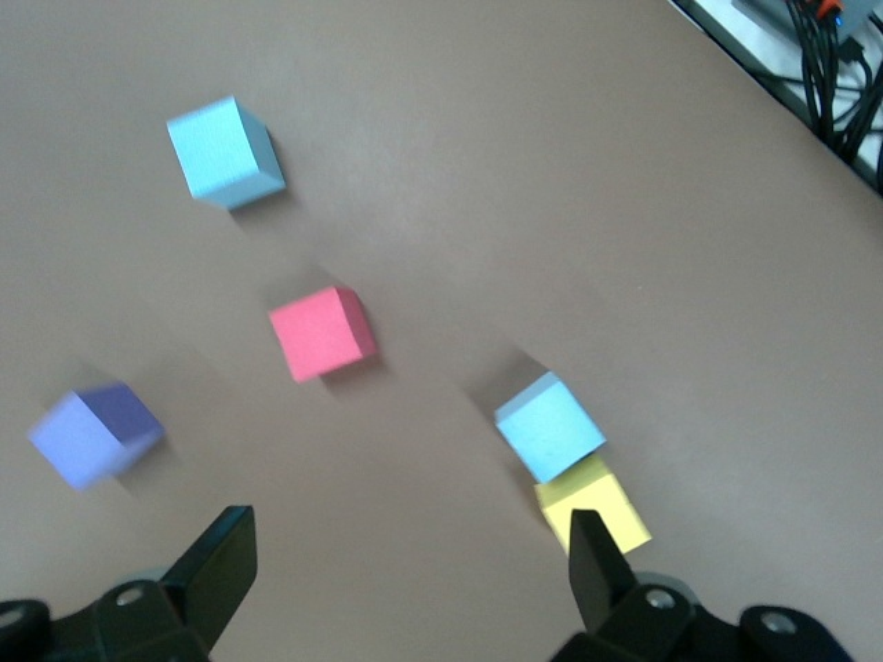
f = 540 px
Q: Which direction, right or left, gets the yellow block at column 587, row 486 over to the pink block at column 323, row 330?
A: left
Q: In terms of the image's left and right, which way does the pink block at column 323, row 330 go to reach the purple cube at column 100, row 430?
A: left
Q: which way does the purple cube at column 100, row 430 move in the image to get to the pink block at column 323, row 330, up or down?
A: up
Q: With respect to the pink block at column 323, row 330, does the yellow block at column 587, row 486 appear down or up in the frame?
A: down
